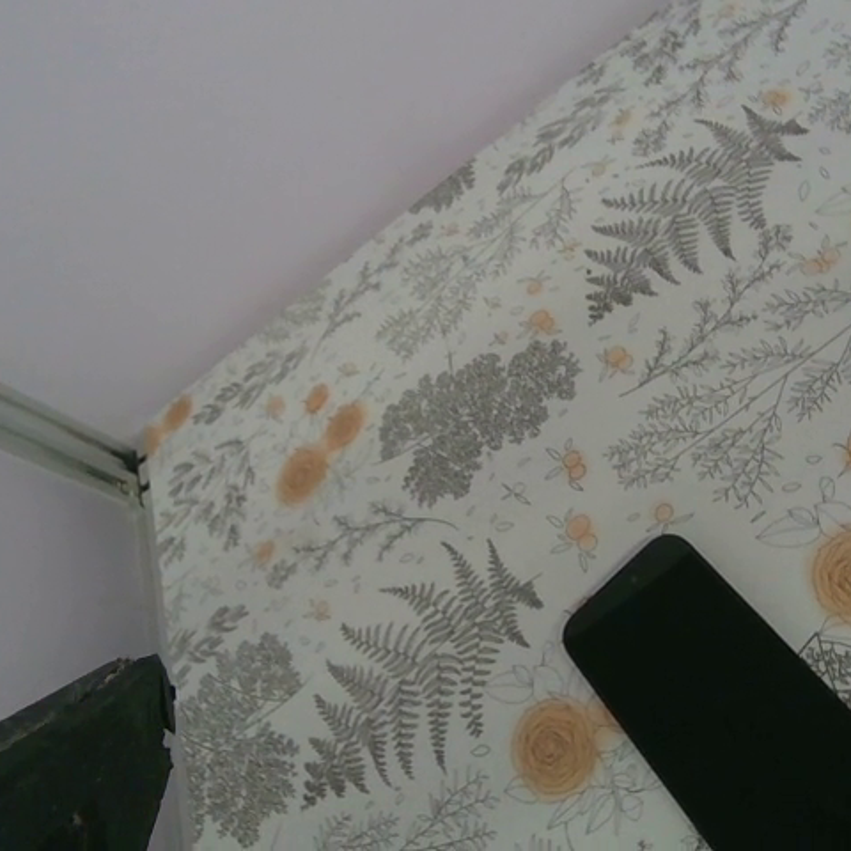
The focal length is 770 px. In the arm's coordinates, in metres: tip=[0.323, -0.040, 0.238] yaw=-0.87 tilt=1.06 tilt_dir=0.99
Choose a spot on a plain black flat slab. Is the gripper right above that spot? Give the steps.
Plain black flat slab: at (729, 701)
Spot straight below the gripper: (831, 823)
Error right in the image: about -0.029 m
Error up in the image: about 0.044 m
Image right, in the arm's axes = (cos(yaw), sin(yaw)) = (cos(-0.87), sin(-0.87)) = (0.645, -0.764)
Image up, in the arm's axes = (-sin(yaw), cos(yaw)) = (0.764, 0.645)
Move = error right * image right + error up * image up = -0.029 * (0.645, -0.764) + 0.044 * (0.764, 0.645) = (0.015, 0.051) m
Goal = tip + move = (0.323, -0.040) + (0.015, 0.051) = (0.338, 0.011) m
Length of the move = sqrt(0.015^2 + 0.051^2) = 0.053 m
Lined up (within 0.02 m)? 0.053 >= 0.02, so no
